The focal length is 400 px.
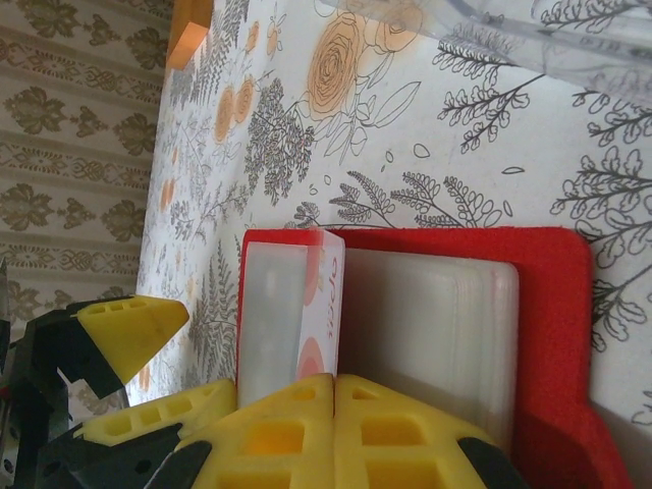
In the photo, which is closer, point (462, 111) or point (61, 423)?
point (462, 111)

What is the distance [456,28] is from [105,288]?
665 millimetres

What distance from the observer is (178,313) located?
0.876 ft

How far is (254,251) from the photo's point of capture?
0.570 feet

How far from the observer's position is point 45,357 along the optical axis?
219 mm

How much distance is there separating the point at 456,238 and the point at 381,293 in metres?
0.02

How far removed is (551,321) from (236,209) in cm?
19.1

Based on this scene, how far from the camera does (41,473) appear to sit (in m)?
0.14

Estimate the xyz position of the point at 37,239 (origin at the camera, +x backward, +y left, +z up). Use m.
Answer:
(-0.577, 0.429, 0.006)

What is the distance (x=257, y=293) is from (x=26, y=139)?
0.59 metres

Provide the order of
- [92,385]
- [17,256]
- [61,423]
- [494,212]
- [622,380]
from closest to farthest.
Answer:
[622,380] < [494,212] < [61,423] < [92,385] < [17,256]

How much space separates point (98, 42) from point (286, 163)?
60.7 cm

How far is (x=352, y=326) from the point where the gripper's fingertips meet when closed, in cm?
2.1

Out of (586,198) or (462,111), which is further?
(462,111)

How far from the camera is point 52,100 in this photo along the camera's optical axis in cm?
57.9

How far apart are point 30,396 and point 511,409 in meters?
0.21

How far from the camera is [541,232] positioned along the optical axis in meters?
0.07

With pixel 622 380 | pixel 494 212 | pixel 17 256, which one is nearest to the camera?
pixel 622 380

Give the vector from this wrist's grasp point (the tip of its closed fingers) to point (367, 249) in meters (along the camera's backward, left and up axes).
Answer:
(-0.019, -0.010, 0.034)

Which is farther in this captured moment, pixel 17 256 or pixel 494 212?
pixel 17 256

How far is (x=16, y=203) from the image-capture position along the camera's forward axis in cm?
56.3

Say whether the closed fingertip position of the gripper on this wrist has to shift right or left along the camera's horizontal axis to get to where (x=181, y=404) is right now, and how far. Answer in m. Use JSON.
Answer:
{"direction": "left", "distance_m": 0.064}

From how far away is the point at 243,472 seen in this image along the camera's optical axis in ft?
0.19

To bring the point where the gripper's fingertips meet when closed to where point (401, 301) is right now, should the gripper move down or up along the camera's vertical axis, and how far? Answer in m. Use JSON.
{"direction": "up", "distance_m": 0.022}

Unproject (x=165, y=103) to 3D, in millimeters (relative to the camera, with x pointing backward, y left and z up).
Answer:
(-537, 222, 191)

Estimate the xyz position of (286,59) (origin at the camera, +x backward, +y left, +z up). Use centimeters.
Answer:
(-19.3, 2.1, 9.0)

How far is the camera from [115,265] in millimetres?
632
